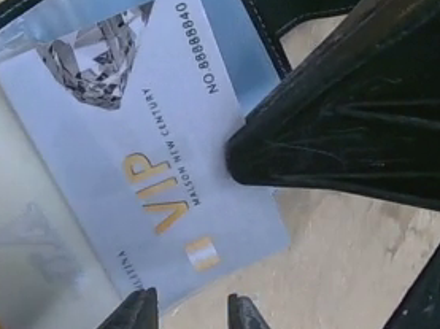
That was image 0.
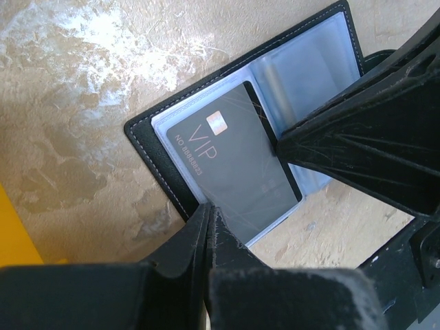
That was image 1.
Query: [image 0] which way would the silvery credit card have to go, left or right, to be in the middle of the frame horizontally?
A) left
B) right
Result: B
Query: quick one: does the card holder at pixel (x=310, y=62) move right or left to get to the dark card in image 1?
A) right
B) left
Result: B
